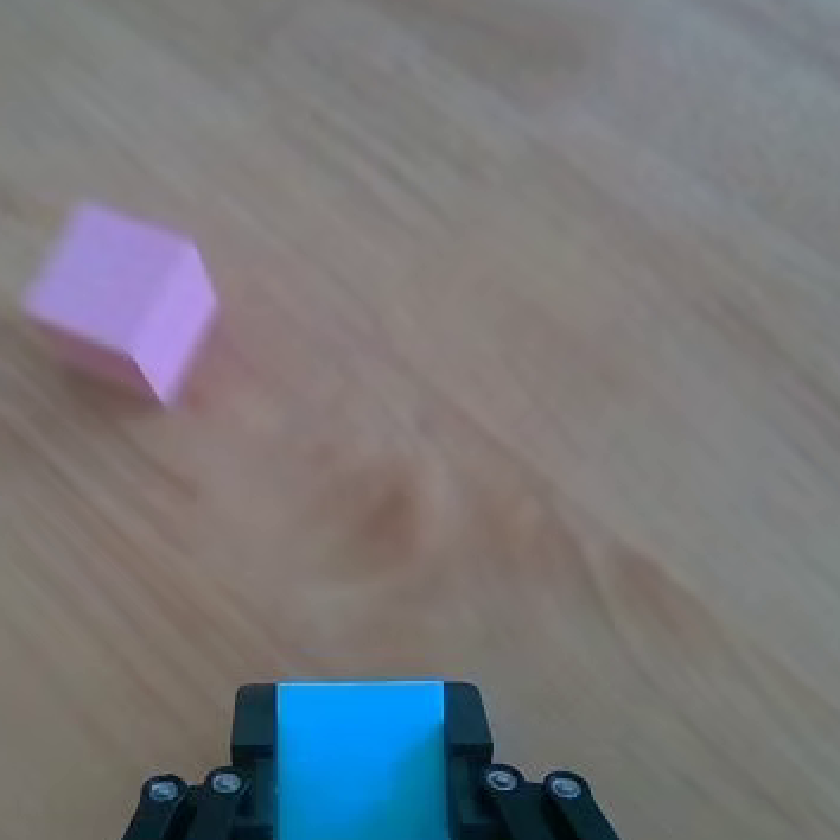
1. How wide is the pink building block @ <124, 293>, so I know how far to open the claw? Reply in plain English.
A gripper closing on the pink building block @ <124, 293> needs an opening of about 4.1cm.
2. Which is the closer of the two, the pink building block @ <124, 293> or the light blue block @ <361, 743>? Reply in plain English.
Comparing the pink building block @ <124, 293> and the light blue block @ <361, 743>, the smaller distance from the camera belongs to the light blue block.
